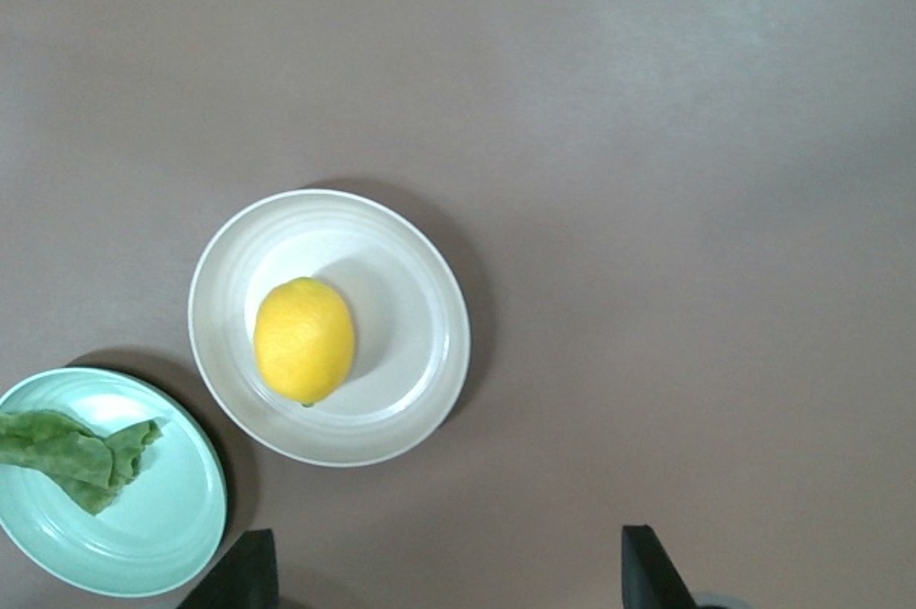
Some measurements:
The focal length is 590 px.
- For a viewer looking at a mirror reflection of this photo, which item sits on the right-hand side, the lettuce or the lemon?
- the lettuce
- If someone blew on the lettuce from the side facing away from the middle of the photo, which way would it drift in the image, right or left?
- right
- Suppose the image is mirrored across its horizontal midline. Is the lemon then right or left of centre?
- left
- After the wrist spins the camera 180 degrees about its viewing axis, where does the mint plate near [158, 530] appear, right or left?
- right
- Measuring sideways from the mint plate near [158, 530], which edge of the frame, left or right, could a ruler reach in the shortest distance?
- left
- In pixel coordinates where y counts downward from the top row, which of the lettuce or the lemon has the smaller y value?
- the lemon
